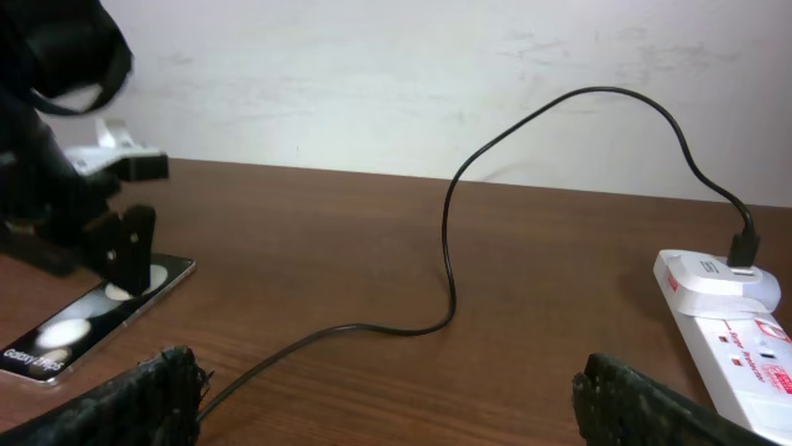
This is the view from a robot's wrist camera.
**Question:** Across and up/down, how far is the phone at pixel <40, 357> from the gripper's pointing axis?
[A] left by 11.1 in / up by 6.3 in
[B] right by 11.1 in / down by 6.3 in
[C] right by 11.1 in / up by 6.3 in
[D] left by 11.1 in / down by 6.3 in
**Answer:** D

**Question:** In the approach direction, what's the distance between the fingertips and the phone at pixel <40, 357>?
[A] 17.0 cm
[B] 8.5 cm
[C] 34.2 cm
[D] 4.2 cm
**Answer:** A

